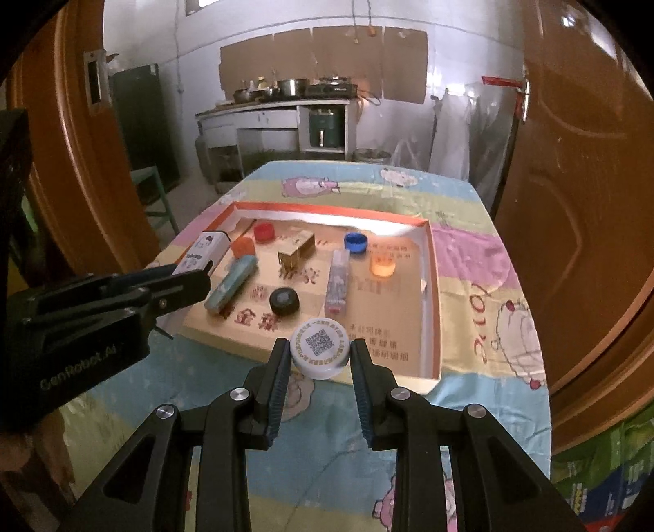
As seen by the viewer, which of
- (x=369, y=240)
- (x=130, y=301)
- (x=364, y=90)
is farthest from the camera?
(x=364, y=90)

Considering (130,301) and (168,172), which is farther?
(168,172)

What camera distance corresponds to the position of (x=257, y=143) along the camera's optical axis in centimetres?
180.3

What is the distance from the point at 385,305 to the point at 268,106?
167.0 centimetres

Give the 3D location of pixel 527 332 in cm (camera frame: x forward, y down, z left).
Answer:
(21.5, 6.0, -23.5)

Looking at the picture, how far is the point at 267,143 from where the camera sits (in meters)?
1.83

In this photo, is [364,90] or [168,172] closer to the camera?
[364,90]

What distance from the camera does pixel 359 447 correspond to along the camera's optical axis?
15.8 cm

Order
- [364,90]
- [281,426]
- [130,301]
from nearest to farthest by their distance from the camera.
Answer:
[130,301] < [281,426] < [364,90]

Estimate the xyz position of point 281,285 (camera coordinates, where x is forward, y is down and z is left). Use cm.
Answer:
(27.7, 0.5, 4.6)

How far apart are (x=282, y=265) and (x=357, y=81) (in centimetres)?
197.6

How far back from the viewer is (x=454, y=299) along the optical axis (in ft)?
0.85

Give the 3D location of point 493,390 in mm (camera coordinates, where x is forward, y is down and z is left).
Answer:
(177, 101, -157)

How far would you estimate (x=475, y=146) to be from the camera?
1212 millimetres

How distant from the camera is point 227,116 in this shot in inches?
57.97

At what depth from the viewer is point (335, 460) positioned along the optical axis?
0.15 m

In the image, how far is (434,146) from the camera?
1.22 metres

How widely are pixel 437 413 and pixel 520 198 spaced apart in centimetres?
99.0

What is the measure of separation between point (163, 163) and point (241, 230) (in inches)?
104.37

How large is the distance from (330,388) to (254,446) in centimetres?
13.7

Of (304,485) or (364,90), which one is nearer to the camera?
(304,485)

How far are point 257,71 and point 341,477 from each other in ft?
8.16

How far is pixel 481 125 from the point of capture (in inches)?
47.08
